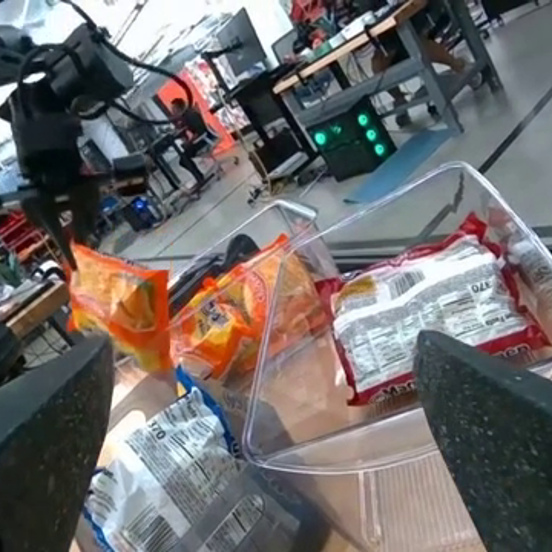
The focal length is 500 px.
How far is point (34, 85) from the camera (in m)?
0.50
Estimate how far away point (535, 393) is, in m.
0.08
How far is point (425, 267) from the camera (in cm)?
34.7
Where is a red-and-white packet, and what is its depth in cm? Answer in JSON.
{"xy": [442, 289], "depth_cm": 32.2}
